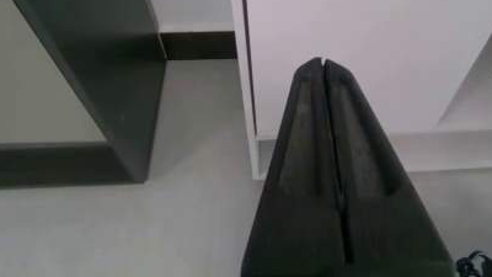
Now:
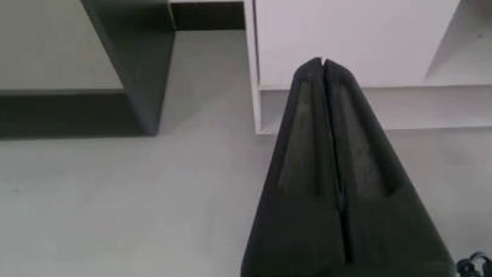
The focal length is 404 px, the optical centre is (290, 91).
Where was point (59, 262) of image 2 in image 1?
out of view
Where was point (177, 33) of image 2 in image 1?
[169, 63]
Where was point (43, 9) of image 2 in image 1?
[12, 65]
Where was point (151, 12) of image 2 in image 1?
[139, 42]
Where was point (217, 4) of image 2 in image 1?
[211, 33]
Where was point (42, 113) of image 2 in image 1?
[20, 160]
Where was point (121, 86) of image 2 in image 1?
[104, 138]
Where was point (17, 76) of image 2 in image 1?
out of view
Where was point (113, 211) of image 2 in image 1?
[99, 269]
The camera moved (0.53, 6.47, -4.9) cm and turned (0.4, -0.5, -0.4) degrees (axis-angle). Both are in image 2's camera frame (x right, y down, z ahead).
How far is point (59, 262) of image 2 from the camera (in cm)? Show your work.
Match in image 1: out of view, so can't triangulate
Depth ~ 53.6 cm
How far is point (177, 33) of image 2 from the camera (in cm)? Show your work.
Match in image 1: (169, 63)
Lens distortion: small
Without the rotation = (169, 63) rotated by (-0.4, 0.5, 0.4) degrees = (173, 65)
Parallax in y = 65 - 33 = 32 px
Pixels from centre = 65 - 91 = -26 px
Depth = (focal length * move down - pixels from centre * move ahead) / parallax = (404 * 6.47 - (-26) * (-4.9)) / 32 = (2613.88 - 127.4) / 32 = 2486.48 / 32 = 77.7 cm
